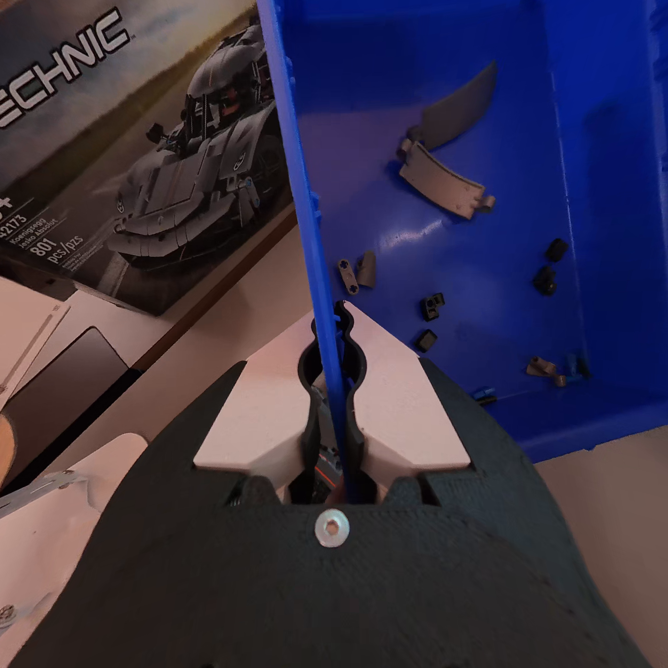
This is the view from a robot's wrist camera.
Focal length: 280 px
Operator: Which is the far one, the point at (517, 127) or the point at (170, 257)?
Robot: point at (170, 257)
Operator: Camera-to-point at (6, 593) range? Measure in millimeters.
Robot: 309
Operator: Tell me the distance from the viewpoint to the point at (613, 607). Measure in millimeters.
Robot: 257
Operator: Could you tell me how far apart the point at (613, 607) and the point at (517, 127) really are? Measure in millimeters.
Robot: 416
Operator: If I'm looking through this camera, how far away is the point at (162, 232)? Measure in millimeters.
Robot: 303
Operator: Guess how far the point at (525, 474) is from the lens. Measure in millimeters.
Robot: 61
Operator: What distance is there between the point at (227, 480) and the point at (162, 232)? Measure in millimeters.
Robot: 324
